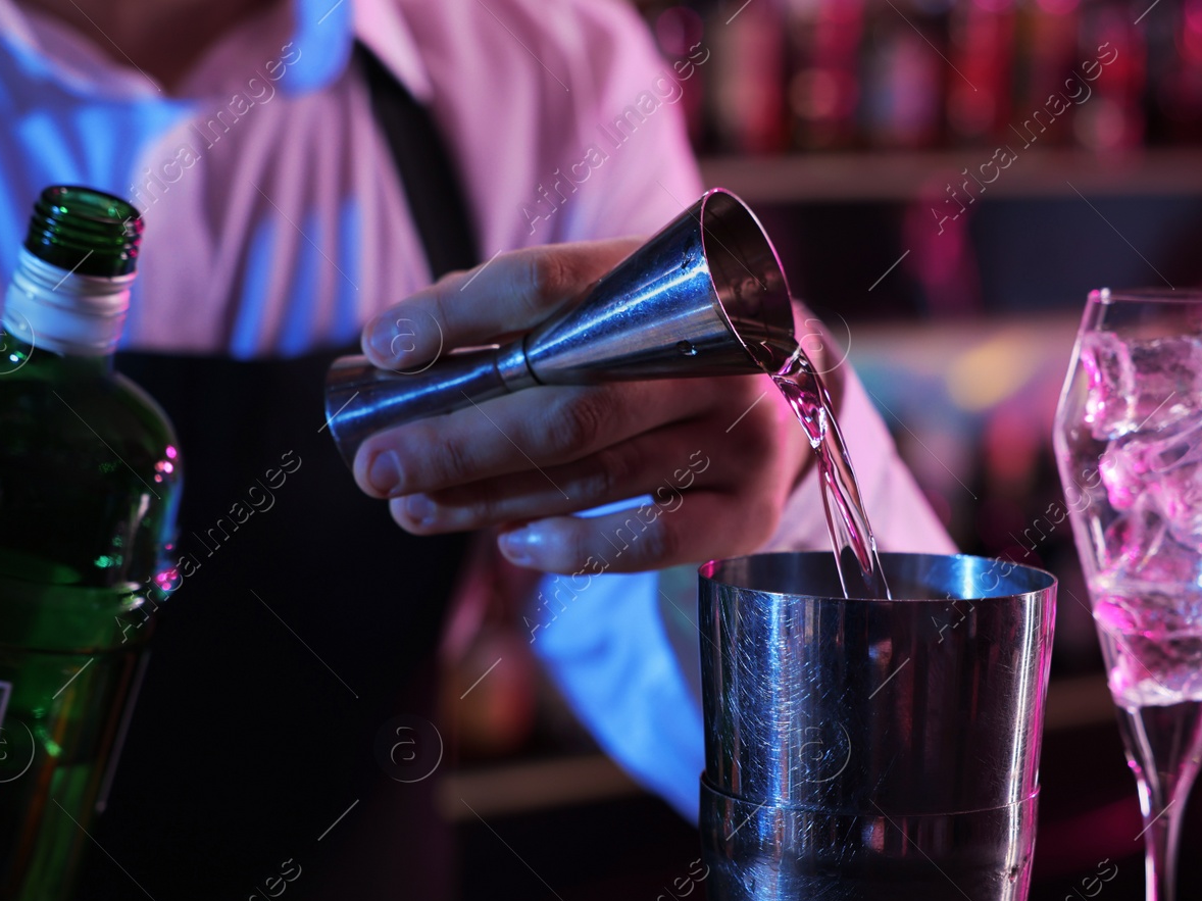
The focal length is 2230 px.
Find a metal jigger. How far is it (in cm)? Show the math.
Location: (604, 327)
Edge pixels: (331, 421), (781, 268)
Size in pixels = √((781 − 331)² + (421 − 268)²) = 475 px
True size ≈ 10.6 cm
Depth = focal length × true size / size in pixels = 2230 × 10.6 / 475 = 49.8 cm
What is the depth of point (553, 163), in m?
0.857
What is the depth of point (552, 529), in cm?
57.9
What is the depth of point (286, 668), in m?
0.794
